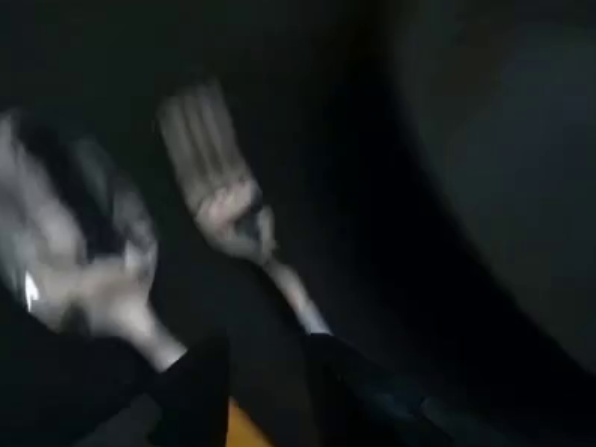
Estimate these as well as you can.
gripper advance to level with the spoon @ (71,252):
0.043 m
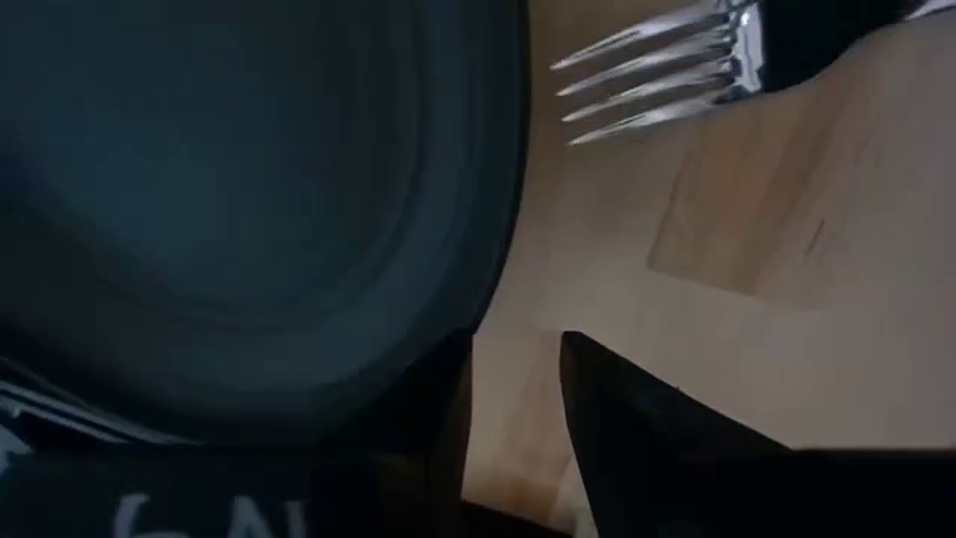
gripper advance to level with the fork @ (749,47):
0.012 m
